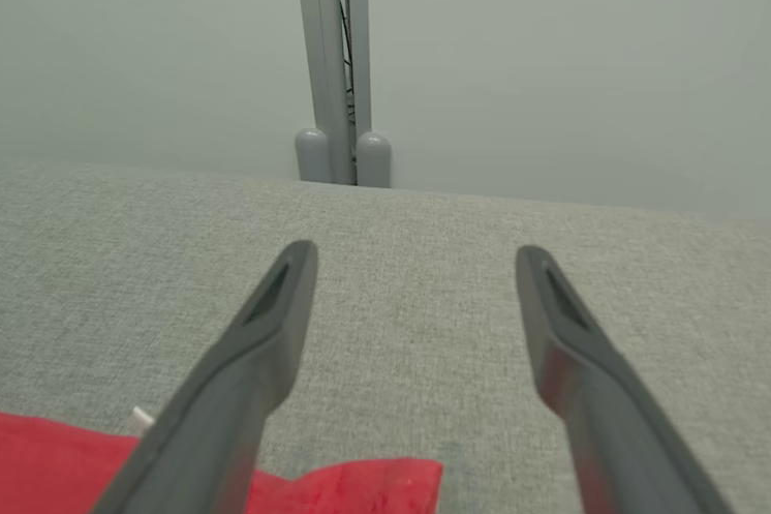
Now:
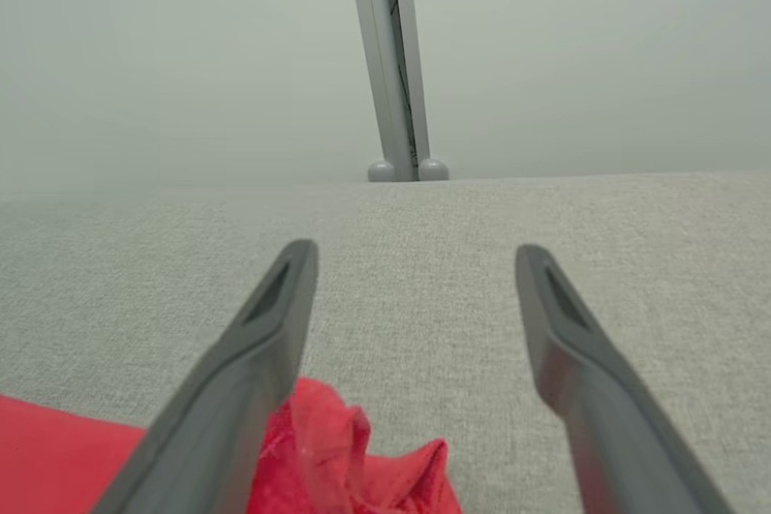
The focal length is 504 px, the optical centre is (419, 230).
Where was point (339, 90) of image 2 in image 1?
[264, 38]
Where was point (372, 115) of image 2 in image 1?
[304, 74]
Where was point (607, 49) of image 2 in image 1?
[594, 33]
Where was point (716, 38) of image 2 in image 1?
[720, 39]
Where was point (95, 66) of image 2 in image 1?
out of view
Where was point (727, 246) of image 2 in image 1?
[746, 369]
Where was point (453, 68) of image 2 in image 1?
[407, 30]
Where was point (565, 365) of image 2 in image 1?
on the gripper
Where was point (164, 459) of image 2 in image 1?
on the gripper
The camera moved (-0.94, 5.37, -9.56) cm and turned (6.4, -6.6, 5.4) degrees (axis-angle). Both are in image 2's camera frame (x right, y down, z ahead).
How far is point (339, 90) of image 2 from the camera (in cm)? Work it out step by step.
Same point in image 1: (264, 38)
Lens distortion: small
With the camera's turn undone = (264, 38) rotated by (-6.4, 6.6, -5.4) degrees = (316, 116)
Shift in y = 116 - 90 = 26 px
Pixels from centre = 116 - 230 = -114 px
Depth = (focal length * move down - pixels from centre * move ahead) / shift = (504 * 5.37 - (-114) * (-9.56)) / 26 = (2706.48 - 1089.84) / 26 = 1616.64 / 26 = 62.2 cm
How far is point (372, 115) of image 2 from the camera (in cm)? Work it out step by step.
Same point in image 1: (304, 74)
Lens distortion: small
With the camera's turn undone = (304, 74) rotated by (-6.4, 6.6, -5.4) degrees = (355, 145)
Shift in y = 145 - 115 = 30 px
Pixels from centre = 145 - 230 = -85 px
Depth = (focal length * move down - pixels from centre * move ahead) / shift = (504 * 5.37 - (-85) * (-9.56)) / 30 = (2706.48 - 812.6) / 30 = 1893.88 / 30 = 63.1 cm
